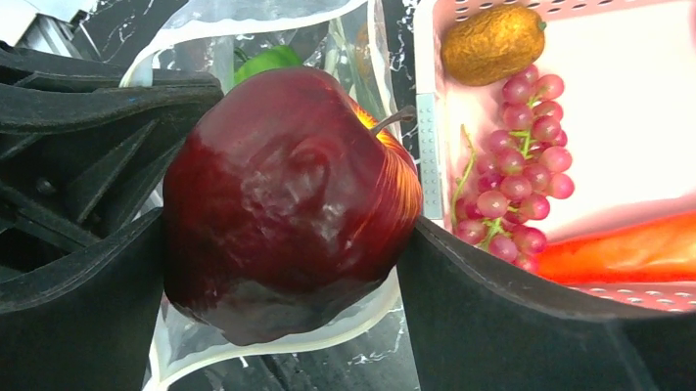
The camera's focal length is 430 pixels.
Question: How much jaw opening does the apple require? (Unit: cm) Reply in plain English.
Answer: The span of the apple from edge to edge is 6.8 centimeters.

